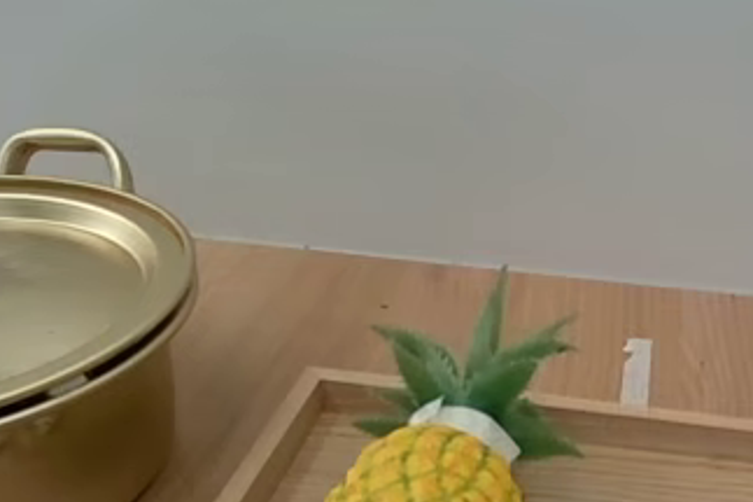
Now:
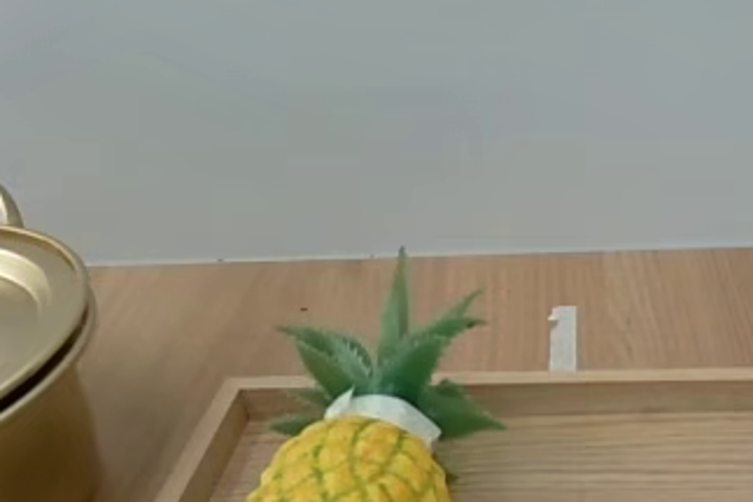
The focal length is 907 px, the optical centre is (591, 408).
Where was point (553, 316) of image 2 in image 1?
[628, 347]
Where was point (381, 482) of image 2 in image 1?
[465, 496]
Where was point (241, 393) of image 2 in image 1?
[321, 383]
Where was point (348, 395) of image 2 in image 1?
[436, 404]
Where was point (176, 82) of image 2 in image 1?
[293, 71]
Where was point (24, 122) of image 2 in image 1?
[142, 90]
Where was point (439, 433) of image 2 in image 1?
[518, 452]
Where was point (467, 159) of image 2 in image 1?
[563, 182]
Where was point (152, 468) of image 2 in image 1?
[224, 444]
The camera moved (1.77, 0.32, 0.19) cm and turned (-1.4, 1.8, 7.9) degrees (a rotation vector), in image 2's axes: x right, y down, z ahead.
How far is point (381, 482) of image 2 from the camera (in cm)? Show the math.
Match in image 1: (465, 496)
Lens distortion: small
Corrected for the turn = (465, 496) rotated by (1.4, -1.8, -7.9) degrees = (448, 493)
Parallax in x = 448 - 381 = 67 px
Pixels from centre = 448 - 591 = -143 px
Depth = (focal length * move right - pixels from centre * move ahead) / parallax = (907 * 1.77 - (-143) * 0.19) / 67 = (1605.39 - (-27.17)) / 67 = 1632.56 / 67 = 24.4 cm
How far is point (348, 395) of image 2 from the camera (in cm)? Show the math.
Match in image 1: (436, 404)
Lens distortion: small
Corrected for the turn = (436, 404) rotated by (1.4, -1.8, -7.9) degrees = (406, 405)
Parallax in x = 406 - 348 = 58 px
Pixels from centre = 406 - 591 = -185 px
Depth = (focal length * move right - pixels from centre * move ahead) / parallax = (907 * 1.77 - (-185) * 0.19) / 58 = (1605.39 - (-35.15)) / 58 = 1640.54 / 58 = 28.3 cm
